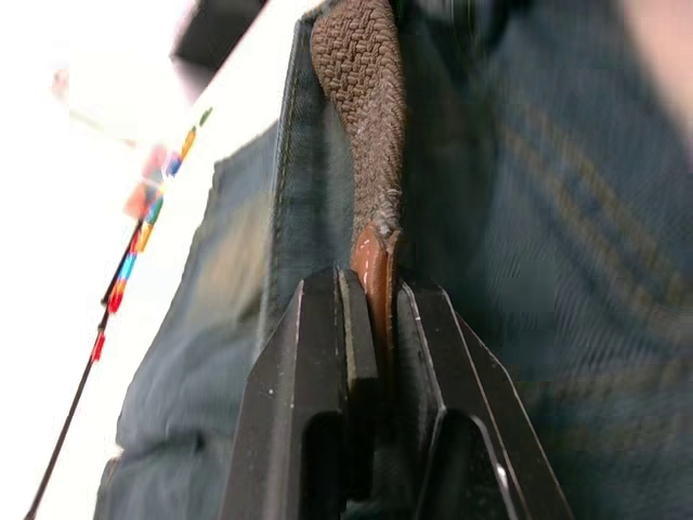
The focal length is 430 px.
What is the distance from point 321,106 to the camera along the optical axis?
0.143 meters

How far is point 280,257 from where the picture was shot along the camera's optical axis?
0.121 meters

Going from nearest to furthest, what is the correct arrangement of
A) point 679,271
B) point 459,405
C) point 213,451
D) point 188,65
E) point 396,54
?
point 459,405
point 679,271
point 396,54
point 213,451
point 188,65

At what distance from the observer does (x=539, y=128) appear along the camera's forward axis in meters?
0.117

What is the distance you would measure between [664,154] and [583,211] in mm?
19

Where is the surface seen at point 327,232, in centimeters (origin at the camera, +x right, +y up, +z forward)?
(-0.5, 0.8, 12.3)

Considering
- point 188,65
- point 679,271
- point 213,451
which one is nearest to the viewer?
point 679,271

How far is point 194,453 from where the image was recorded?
0.219 metres

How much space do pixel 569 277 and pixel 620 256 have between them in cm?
1.1

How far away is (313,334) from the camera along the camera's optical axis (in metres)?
0.066

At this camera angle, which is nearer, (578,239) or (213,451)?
(578,239)

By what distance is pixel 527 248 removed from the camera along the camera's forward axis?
0.103 m

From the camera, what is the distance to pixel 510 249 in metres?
0.106

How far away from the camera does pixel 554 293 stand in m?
0.093

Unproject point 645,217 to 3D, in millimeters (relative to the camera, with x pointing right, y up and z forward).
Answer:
(61, 9, 85)

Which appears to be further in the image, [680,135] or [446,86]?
[446,86]

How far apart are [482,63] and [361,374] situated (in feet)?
0.412

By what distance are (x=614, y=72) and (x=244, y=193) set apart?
29.1 cm

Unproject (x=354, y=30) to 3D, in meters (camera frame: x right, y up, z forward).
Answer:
(0.004, 0.074, 0.137)

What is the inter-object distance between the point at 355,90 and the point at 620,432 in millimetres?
108

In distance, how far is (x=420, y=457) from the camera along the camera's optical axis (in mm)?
61

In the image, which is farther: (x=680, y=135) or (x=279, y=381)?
(x=680, y=135)

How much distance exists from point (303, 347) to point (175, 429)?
0.212 metres
